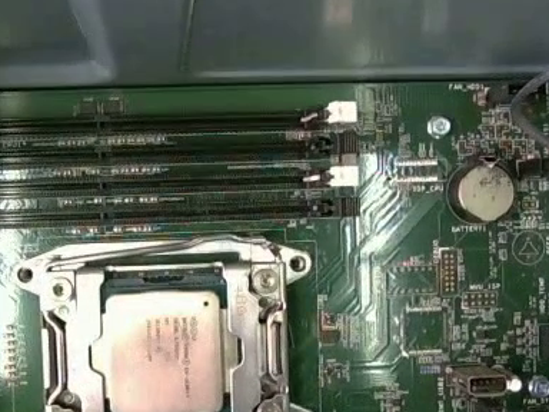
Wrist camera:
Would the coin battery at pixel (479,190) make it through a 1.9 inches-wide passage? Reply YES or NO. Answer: YES.
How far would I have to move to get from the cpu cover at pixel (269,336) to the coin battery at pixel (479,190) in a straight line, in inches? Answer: 3.5 inches.
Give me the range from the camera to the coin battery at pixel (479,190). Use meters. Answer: 0.194 meters.
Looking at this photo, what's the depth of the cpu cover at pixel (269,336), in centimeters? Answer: 19.2 centimeters.
